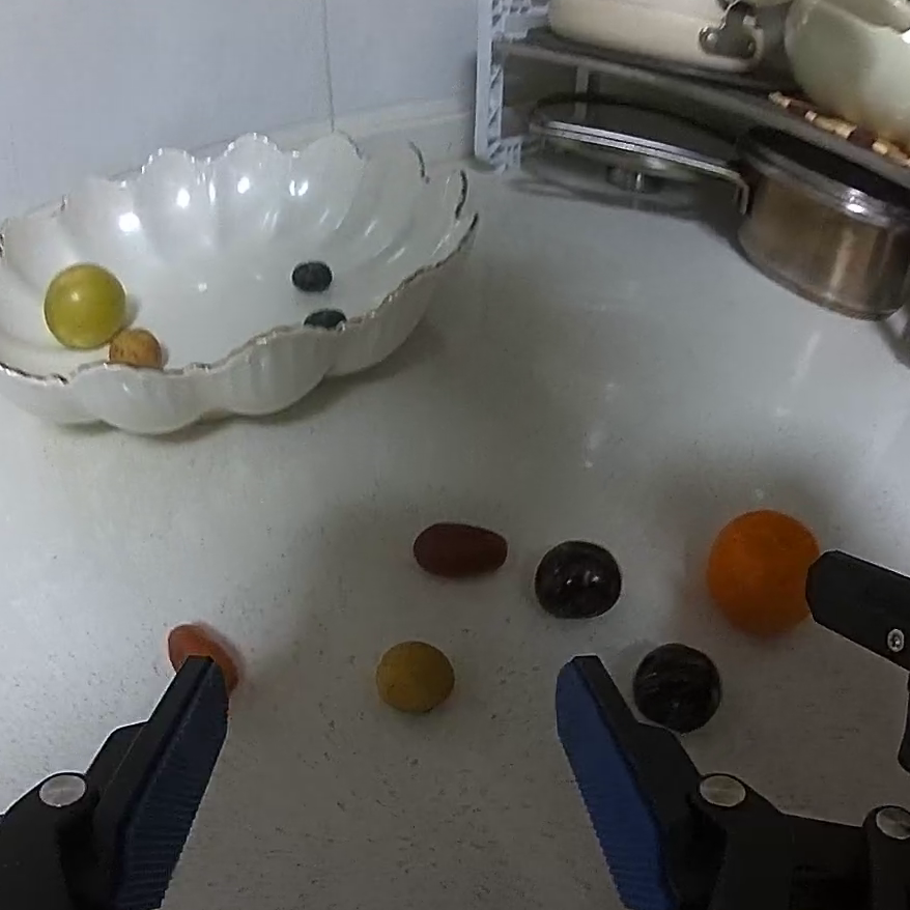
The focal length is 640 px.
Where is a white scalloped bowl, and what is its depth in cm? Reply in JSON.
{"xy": [233, 379], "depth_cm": 22.3}
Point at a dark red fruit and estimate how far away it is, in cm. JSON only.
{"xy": [458, 548], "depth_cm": 21.8}
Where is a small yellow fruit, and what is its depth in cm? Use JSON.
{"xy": [413, 677], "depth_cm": 18.2}
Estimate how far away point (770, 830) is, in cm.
6.0
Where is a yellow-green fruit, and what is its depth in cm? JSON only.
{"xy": [85, 304], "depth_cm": 29.8}
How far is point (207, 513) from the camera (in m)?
0.25
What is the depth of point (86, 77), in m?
0.32
